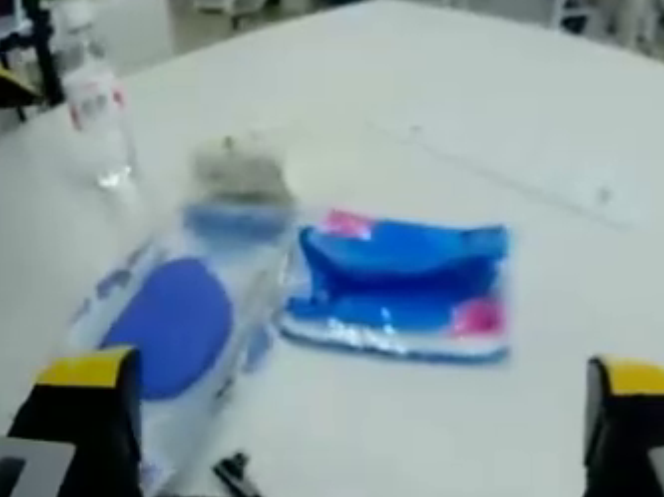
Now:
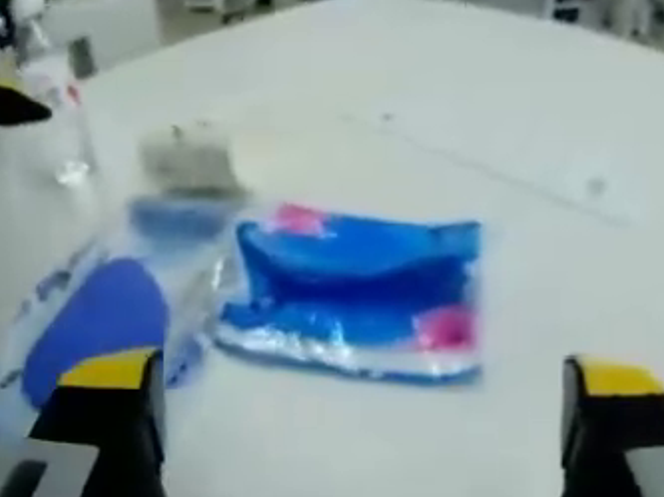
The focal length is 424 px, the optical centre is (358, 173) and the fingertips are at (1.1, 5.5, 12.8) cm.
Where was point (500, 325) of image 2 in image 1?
[523, 315]
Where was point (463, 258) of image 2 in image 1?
[492, 258]
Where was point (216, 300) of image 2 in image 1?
[281, 295]
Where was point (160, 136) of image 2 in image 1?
[212, 146]
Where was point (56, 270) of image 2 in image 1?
[116, 269]
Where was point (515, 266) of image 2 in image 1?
[536, 266]
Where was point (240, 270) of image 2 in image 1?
[302, 269]
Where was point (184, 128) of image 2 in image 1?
[236, 139]
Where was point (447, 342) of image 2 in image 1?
[480, 328]
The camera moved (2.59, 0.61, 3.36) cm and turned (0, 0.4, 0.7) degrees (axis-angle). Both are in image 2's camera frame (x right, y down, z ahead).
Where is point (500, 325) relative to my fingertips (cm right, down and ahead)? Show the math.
Match in image 1: (523, 315)
Lens distortion: too large to triangulate
Estimated depth ≈ 20.0 cm
Right of the camera ≈ 7.3 cm
Down from the camera ≈ 7.9 cm
From the fingertips = (right, down, depth) - fingertips = (7.3, 7.9, 20.0) - (1.1, 5.5, 12.8) = (6.2, 2.4, 7.2) cm
Between the fingers? no
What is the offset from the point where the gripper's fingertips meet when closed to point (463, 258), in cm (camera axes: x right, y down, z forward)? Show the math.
Match in image 1: (492, 258)
Lens distortion: too large to triangulate
Estimated depth ≈ 19.7 cm
Right of the camera ≈ 5.1 cm
Down from the camera ≈ 4.1 cm
From the fingertips = (right, down, depth) - fingertips = (5.1, 4.1, 19.7) - (1.1, 5.5, 12.8) = (4.0, -1.4, 6.9) cm
Between the fingers? no
